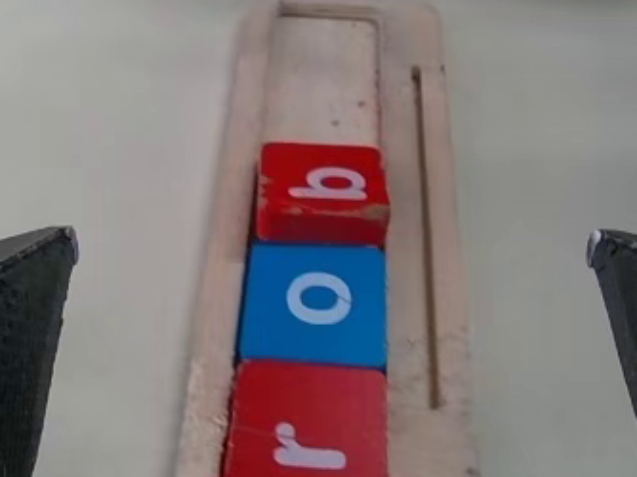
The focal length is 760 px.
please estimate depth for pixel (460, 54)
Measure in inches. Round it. 9
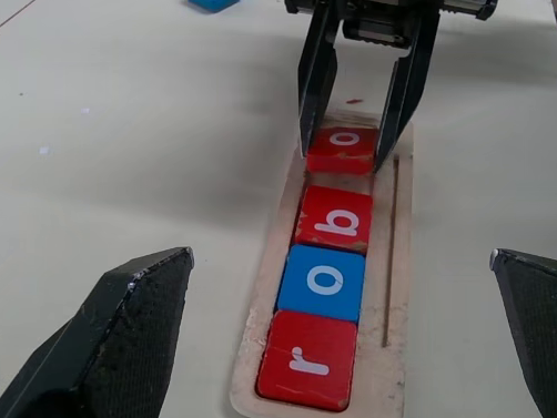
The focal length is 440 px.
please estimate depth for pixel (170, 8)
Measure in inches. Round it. 13
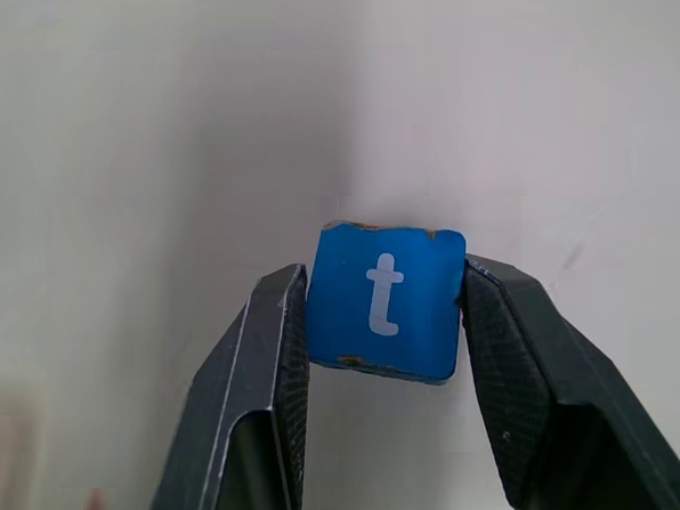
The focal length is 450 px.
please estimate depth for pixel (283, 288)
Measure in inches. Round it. 3
